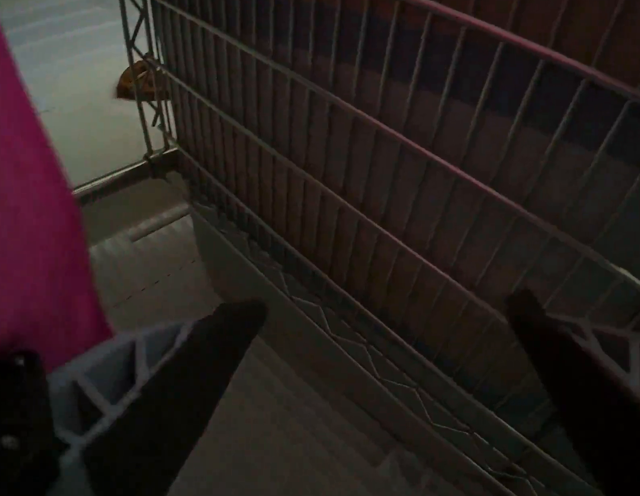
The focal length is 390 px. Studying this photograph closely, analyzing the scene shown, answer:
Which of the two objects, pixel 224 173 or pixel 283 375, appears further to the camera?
pixel 283 375

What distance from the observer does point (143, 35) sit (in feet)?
1.33

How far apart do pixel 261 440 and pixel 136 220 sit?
0.41m

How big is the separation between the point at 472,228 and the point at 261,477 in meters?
0.37

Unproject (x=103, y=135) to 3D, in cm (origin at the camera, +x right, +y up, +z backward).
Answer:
(-37.6, 18.7, -67.0)

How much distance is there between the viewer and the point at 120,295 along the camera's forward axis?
59.5cm

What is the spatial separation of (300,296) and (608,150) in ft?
1.05

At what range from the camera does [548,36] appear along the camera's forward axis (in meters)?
0.13

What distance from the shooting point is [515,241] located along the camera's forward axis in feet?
0.65

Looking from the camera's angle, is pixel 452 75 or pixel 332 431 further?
pixel 332 431

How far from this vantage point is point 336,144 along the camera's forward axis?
0.880 feet

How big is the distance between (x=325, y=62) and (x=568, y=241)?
17.8 centimetres

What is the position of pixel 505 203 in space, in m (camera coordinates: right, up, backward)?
(0.095, 0.022, -0.189)

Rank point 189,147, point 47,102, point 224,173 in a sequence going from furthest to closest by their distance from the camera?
point 47,102 → point 189,147 → point 224,173

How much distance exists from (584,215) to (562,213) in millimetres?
10

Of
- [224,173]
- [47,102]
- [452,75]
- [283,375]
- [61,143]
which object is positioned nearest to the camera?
[452,75]

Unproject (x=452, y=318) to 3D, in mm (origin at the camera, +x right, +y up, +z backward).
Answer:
(92, -52, -271)

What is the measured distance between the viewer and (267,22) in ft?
0.84

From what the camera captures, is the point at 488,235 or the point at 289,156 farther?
the point at 289,156

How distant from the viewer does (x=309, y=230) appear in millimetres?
352

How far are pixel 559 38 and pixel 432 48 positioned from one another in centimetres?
6.3

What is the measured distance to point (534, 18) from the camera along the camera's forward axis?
0.13 metres

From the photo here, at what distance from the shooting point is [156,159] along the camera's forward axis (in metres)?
0.50
